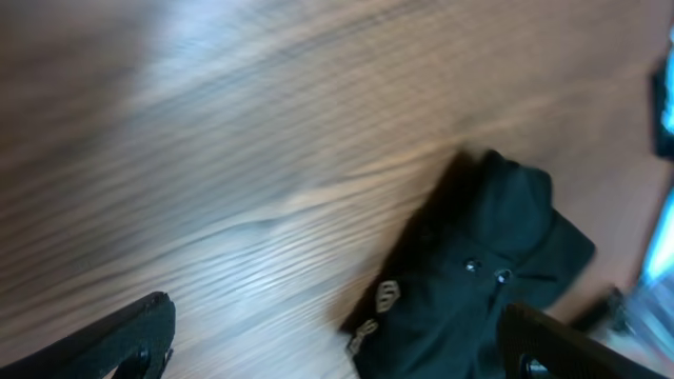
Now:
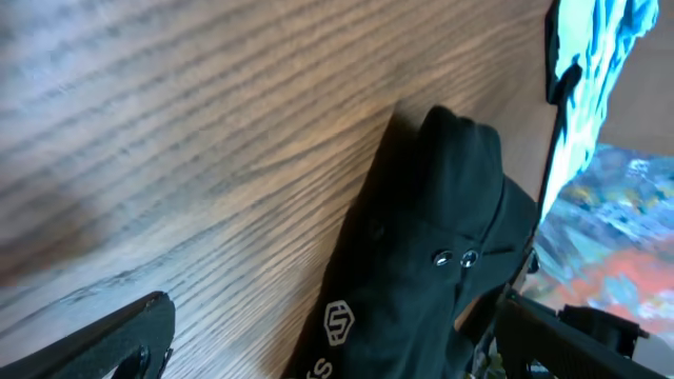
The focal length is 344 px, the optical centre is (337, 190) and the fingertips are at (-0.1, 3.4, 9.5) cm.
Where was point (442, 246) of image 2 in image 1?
[474, 256]
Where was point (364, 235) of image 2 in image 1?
[418, 236]
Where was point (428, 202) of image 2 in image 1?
[469, 221]
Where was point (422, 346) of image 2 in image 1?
[451, 334]
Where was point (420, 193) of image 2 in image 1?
[464, 213]
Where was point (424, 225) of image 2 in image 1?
[462, 237]
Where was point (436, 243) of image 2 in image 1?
[469, 252]
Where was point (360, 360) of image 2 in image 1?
[397, 326]
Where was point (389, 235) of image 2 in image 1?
[436, 240]
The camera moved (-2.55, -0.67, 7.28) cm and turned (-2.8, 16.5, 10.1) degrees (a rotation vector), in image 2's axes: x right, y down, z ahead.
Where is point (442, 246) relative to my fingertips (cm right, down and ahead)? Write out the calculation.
Match in image 1: (474, 256)
Lens distortion: small
Corrected for the turn = (474, 256) rotated by (2.8, -16.5, -10.1) degrees = (375, 220)
Disparity in x = 375 - 442 = -67 px
Pixels from centre = 375 - 337 = 38 px
Depth = (focal length * move right - pixels from centre * move ahead) / disparity = (344 * (-2.55) - 38 * 7.28) / (-67) = (-877.2 - 276.64) / (-67) = -1153.84 / (-67) = 17.2 cm
Right of the camera = (x - centre x) * depth / focal length = (442 - 337) * 17.2 / 344 = 5.2 cm
Down from the camera = (y - centre y) * depth / focal length = (246 - 190) * 17.2 / 344 = 2.8 cm
From the fingertips = (right, down, depth) - fingertips = (5.2, 2.8, 17.2) - (-0.1, 3.4, 9.5) = (5.3, -0.6, 7.7) cm
Between the fingers? no
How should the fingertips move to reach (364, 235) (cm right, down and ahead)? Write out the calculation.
Match in image 1: (418, 236)
Lens distortion: small
Corrected for the turn = (418, 236) rotated by (2.8, -16.5, -10.1) degrees = (323, 212)
Disparity in x = 323 - 364 = -41 px
Pixels from centre = 323 - 337 = -14 px
Depth = (focal length * move right - pixels from centre * move ahead) / disparity = (344 * (-2.55) - (-14) * 7.28) / (-41) = (-877.2 - (-101.92)) / (-41) = -775.28 / (-41) = 18.9 cm
Right of the camera = (x - centre x) * depth / focal length = (364 - 337) * 18.9 / 344 = 1.5 cm
Down from the camera = (y - centre y) * depth / focal length = (235 - 190) * 18.9 / 344 = 2.5 cm
From the fingertips = (right, down, depth) - fingertips = (1.5, 2.5, 18.9) - (-0.1, 3.4, 9.5) = (1.6, -0.9, 9.4) cm
Between the fingers? no
